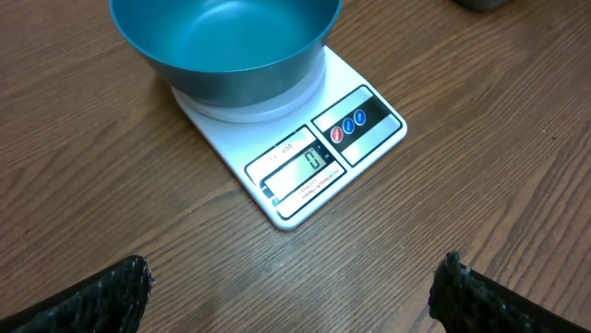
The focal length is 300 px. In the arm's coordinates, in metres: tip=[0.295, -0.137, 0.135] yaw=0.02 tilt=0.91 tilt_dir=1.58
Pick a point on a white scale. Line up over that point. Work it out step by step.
White scale: pixel (296, 142)
Spot straight below the gripper: (290, 297)
Offset right in the image ~ 0.002 m
Offset up in the image ~ 0.120 m
Image right, in the arm's axes = (cos(yaw), sin(yaw)) = (cos(0.02), sin(0.02)) = (1.000, 0.020)
Image up, in the arm's axes = (-sin(yaw), cos(yaw)) = (-0.020, 1.000)
Move = offset right * image right + offset up * image up = 0.002 * (1.000, 0.020) + 0.120 * (-0.020, 1.000) = (0.000, 0.120) m
Goal = tip + move = (0.295, -0.137) + (0.000, 0.120) = (0.295, -0.017) m
Distance to move = sqrt(0.000**2 + 0.120**2) = 0.120 m
Already lined up (within 0.02 m)? 0.120 >= 0.02, so no
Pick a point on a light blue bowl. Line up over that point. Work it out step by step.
Light blue bowl: pixel (233, 50)
Spot straight below the gripper: (290, 297)
Offset right in the image ~ -0.057 m
Offset up in the image ~ 0.203 m
Image right, in the arm's axes = (cos(yaw), sin(yaw)) = (cos(0.02), sin(0.02)) = (1.000, 0.020)
Image up, in the arm's axes = (-sin(yaw), cos(yaw)) = (-0.020, 1.000)
Move = offset right * image right + offset up * image up = -0.057 * (1.000, 0.020) + 0.203 * (-0.020, 1.000) = (-0.061, 0.202) m
Goal = tip + move = (0.295, -0.137) + (-0.061, 0.202) = (0.234, 0.065) m
Distance to move = sqrt((-0.061)**2 + 0.202**2) = 0.211 m
Already lined up (within 0.02 m)? 0.211 >= 0.02, so no
